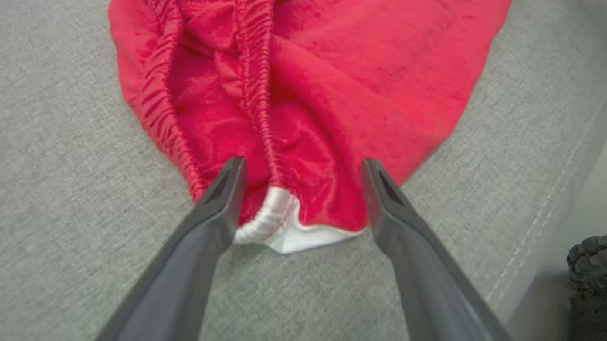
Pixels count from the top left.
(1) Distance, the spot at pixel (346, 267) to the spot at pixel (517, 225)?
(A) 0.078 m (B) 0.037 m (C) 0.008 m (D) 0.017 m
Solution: A
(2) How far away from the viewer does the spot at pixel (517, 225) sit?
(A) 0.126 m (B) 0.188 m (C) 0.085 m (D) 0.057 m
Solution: A
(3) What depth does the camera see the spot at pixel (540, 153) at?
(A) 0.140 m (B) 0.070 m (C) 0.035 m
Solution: A
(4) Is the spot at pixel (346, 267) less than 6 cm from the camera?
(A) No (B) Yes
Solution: A
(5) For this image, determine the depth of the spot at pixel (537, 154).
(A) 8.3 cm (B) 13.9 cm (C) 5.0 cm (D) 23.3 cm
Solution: B
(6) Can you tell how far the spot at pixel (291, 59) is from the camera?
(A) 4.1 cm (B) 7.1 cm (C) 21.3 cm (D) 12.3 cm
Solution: D
